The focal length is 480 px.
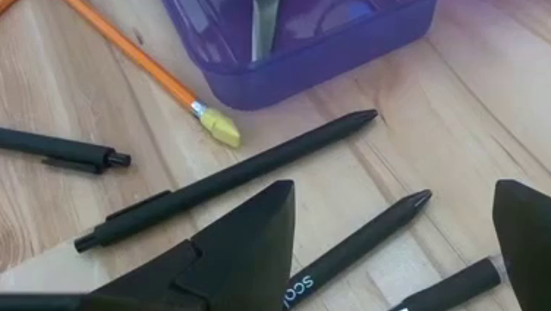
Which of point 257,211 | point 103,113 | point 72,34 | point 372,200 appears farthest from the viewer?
point 72,34

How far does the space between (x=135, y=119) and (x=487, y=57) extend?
190mm

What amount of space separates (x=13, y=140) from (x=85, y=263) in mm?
79

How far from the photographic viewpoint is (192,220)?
0.222 meters

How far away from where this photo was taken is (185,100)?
0.252 meters

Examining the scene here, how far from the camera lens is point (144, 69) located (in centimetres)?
27.6

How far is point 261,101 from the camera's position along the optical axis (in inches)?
9.53

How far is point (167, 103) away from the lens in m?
0.260

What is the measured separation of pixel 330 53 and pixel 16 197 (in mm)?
161

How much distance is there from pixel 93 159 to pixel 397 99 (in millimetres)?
150

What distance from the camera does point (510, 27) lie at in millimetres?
252

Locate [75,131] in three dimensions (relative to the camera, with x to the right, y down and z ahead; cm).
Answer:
(-9.9, -1.3, 26.0)

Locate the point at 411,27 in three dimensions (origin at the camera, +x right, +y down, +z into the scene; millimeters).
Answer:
(72, -68, 241)

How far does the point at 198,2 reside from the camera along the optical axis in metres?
0.298

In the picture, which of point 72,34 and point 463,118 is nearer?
point 463,118

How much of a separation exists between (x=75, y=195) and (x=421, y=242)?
159 mm

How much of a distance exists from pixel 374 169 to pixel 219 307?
16.5cm

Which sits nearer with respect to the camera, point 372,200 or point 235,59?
point 372,200

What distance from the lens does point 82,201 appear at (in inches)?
9.32

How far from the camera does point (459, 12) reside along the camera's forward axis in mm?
264

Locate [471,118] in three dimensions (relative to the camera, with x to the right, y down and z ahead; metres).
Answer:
(0.098, -0.018, 0.226)

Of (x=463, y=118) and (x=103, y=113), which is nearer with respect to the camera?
(x=463, y=118)

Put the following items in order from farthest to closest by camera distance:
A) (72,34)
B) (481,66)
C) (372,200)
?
(72,34), (481,66), (372,200)
